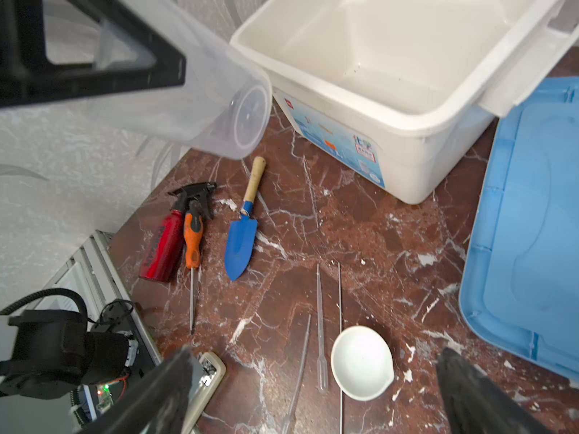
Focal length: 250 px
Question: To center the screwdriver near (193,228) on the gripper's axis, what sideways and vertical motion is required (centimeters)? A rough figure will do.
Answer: Go 20cm left and 12cm down.

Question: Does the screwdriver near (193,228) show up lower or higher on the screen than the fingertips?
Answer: The screwdriver near (193,228) is higher in the shot.

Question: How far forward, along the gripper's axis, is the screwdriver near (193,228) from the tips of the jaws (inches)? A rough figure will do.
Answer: 13in or so.

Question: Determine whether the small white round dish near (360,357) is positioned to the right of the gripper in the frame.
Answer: Yes.

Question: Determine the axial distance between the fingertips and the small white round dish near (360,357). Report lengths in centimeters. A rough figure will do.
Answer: 12cm along the approach axis.

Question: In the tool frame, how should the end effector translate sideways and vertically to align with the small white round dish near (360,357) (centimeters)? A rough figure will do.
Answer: You'd move 6cm right and 17cm down.

